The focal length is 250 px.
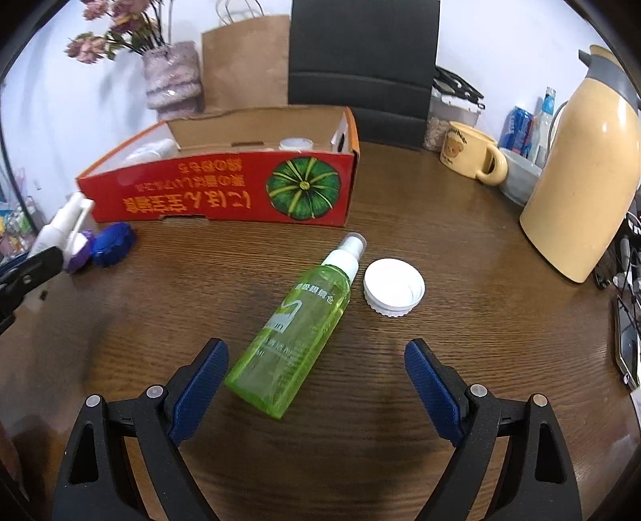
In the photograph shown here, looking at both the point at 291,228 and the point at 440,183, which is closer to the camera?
the point at 291,228

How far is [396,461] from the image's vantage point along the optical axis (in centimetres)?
9.2

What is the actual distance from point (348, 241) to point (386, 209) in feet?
0.312

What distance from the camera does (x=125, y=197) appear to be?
19.2 cm

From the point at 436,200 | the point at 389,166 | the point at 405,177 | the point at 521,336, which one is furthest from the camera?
the point at 389,166

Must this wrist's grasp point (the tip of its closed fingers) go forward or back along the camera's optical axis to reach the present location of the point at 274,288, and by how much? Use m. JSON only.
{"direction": "forward", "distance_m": 0.036}

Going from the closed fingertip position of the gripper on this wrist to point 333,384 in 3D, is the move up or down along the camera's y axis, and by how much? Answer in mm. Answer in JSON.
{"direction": "down", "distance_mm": 24}

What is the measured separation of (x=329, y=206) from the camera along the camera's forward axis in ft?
0.643

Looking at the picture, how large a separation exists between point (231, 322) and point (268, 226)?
3.85 inches

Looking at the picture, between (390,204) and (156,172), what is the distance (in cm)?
23.3

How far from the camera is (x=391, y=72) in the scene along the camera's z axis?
29.6cm

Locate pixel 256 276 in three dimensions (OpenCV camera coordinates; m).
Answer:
(-0.043, 0.003, 0.172)

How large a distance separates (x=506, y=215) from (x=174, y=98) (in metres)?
0.625

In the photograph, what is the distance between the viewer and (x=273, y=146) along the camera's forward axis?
353mm

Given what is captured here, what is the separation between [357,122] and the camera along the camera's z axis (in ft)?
1.218

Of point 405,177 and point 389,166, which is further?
point 389,166

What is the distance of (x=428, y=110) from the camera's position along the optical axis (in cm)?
33.1

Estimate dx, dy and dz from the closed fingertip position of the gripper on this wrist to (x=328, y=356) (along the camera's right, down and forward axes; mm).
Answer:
(5, 12, 4)

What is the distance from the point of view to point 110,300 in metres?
0.148

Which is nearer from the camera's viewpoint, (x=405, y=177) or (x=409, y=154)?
(x=405, y=177)

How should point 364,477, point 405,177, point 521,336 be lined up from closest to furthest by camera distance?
point 364,477
point 521,336
point 405,177

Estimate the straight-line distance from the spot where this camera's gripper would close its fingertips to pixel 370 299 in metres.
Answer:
0.044

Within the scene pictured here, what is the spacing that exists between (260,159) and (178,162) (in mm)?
72

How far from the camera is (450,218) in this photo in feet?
0.775

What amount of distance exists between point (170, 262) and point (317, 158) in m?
0.144

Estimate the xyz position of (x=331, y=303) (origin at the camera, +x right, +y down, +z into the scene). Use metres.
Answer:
(0.008, 0.016, 0.125)

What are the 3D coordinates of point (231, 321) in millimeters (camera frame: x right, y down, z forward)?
(-54, 31, 146)
